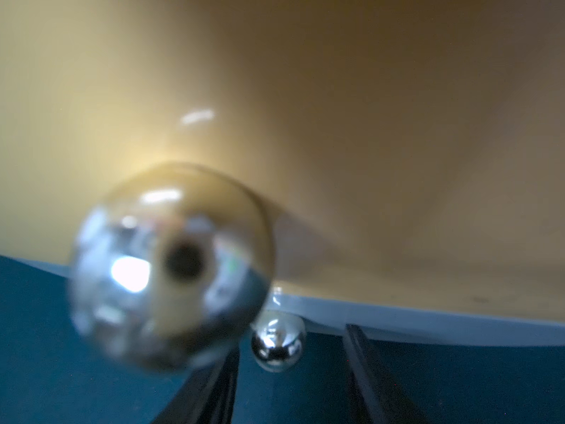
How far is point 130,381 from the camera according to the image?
0.486 ft

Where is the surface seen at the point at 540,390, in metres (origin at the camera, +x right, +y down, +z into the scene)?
(0.134, 0.087, 0.126)

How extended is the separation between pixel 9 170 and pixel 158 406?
14.5 cm

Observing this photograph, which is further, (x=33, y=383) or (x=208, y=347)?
(x=33, y=383)

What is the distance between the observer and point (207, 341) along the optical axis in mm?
60

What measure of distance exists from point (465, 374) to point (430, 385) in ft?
0.066

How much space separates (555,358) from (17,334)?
0.341m

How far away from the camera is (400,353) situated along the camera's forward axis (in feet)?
0.455

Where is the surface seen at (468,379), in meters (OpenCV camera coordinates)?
(0.101, 0.085, 0.131)

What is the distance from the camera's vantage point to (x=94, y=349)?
15.9 cm

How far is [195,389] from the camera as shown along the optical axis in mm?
63

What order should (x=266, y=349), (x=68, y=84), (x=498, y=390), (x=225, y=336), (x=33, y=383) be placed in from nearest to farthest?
(x=68, y=84) < (x=225, y=336) < (x=266, y=349) < (x=498, y=390) < (x=33, y=383)

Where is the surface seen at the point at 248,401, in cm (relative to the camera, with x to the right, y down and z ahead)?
(-2.0, 10.0, 13.6)

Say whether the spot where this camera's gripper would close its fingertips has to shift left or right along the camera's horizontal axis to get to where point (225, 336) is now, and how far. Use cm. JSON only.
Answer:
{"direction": "left", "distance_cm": 1.9}

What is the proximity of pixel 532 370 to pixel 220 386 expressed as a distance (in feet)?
0.547

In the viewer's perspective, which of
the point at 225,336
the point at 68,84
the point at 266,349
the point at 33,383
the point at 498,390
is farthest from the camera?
the point at 33,383

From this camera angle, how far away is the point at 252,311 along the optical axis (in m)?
0.067

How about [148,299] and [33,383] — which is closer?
[148,299]

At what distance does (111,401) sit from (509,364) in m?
0.229

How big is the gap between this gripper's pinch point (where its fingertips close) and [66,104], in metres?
0.097

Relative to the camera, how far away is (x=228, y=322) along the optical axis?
61 millimetres

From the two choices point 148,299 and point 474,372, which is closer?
point 148,299

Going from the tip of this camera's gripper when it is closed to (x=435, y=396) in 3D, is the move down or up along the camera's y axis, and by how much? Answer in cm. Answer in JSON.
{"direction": "down", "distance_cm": 4.2}

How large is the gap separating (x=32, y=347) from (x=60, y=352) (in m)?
0.023

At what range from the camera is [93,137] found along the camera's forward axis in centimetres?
4.8

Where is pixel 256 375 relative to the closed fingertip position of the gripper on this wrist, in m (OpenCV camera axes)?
(-0.020, 0.040, 0.046)

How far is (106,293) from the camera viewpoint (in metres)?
0.056
